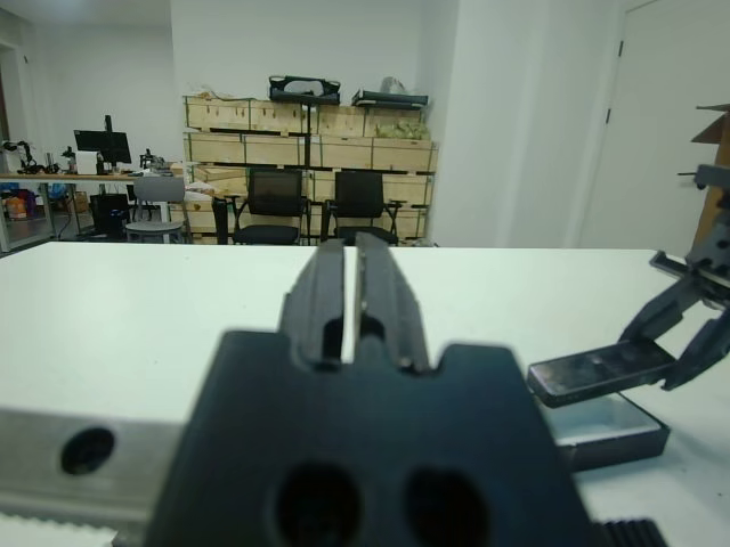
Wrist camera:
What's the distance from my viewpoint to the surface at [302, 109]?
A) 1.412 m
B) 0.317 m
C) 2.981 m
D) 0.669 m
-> C
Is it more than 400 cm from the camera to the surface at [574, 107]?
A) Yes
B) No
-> B
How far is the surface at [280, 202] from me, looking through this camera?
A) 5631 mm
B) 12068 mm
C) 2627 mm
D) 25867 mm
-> C
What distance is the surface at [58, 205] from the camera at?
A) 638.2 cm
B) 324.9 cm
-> B
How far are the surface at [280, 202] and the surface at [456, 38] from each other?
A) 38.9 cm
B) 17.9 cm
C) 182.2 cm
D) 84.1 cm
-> C
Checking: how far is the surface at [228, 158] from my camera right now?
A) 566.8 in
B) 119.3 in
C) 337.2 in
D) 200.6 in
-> B
